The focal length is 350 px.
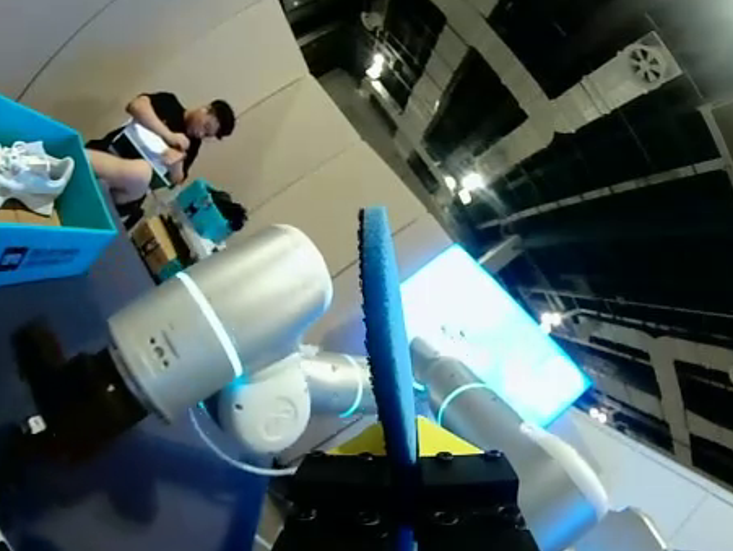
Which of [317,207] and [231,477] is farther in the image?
[317,207]

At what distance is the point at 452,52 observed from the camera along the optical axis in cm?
458.6

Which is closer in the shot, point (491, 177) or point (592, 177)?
point (592, 177)

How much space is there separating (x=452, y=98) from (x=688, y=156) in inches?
157.99

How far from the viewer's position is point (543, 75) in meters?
3.550

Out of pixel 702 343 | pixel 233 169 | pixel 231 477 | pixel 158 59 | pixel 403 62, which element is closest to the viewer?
pixel 231 477

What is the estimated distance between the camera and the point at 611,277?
4665 millimetres

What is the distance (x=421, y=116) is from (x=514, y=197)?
248.8cm

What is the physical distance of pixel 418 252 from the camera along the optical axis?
2.157m

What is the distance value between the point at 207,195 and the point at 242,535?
157.3 centimetres

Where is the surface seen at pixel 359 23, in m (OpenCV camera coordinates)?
(-0.324, -5.251, 5.796)

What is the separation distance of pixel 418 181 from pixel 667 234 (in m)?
5.289

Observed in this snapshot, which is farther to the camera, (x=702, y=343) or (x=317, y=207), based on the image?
(x=702, y=343)

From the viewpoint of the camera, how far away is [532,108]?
160.16 inches

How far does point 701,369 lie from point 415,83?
288.44 inches

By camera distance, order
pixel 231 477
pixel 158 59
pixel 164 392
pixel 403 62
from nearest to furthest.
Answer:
pixel 164 392, pixel 231 477, pixel 158 59, pixel 403 62

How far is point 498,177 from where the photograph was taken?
5.738 m

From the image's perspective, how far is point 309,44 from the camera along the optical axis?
5.709 meters

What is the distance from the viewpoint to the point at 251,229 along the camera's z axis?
2.242 m

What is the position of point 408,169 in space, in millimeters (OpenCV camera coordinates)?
(909, -2379, 7449)

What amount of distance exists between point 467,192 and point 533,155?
2071mm

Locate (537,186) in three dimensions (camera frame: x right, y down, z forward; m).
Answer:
(2.808, -1.529, 5.109)

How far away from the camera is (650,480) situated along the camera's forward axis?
1.492m
